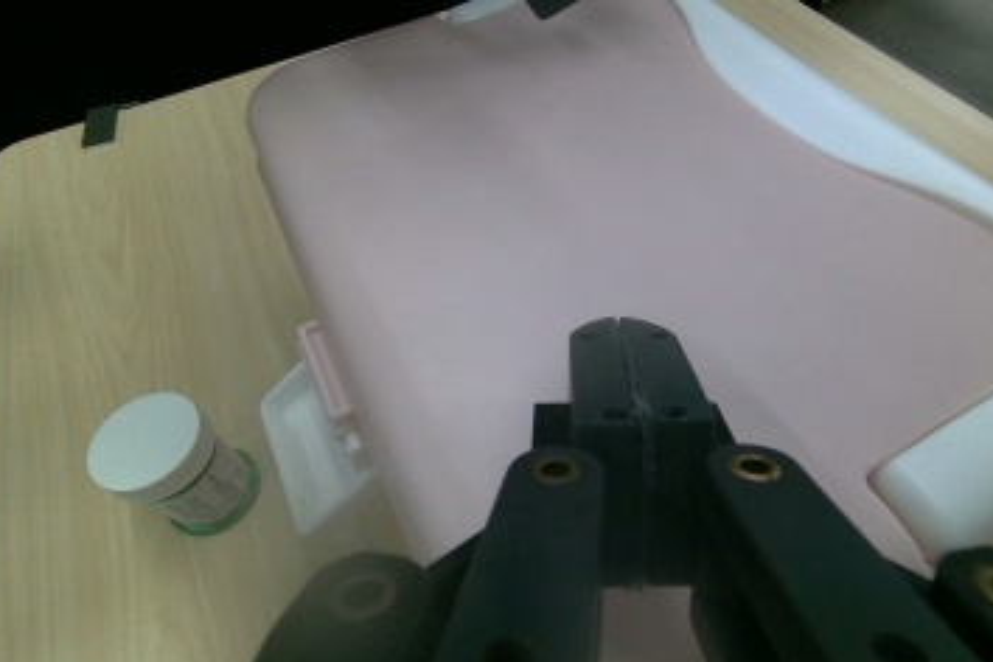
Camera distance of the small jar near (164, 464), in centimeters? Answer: approx. 21.9 centimeters
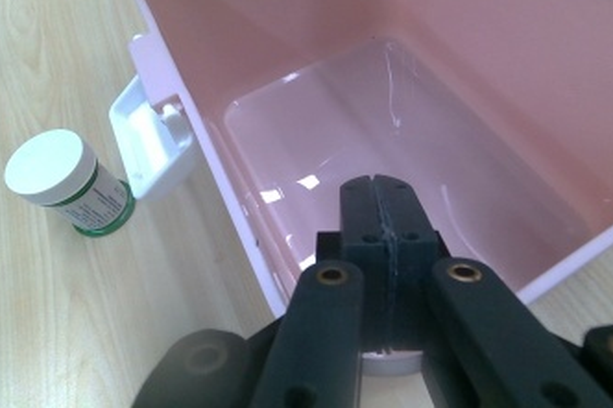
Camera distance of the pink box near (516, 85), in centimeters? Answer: approx. 22.4 centimeters
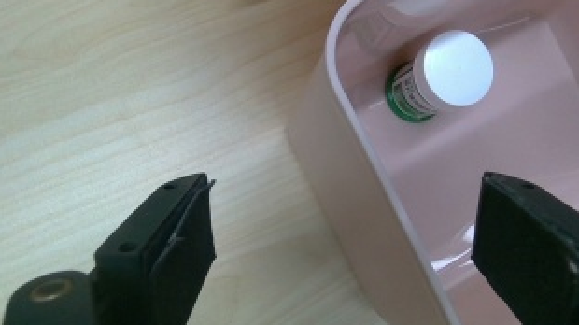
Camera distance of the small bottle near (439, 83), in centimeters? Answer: approx. 20.6 centimeters
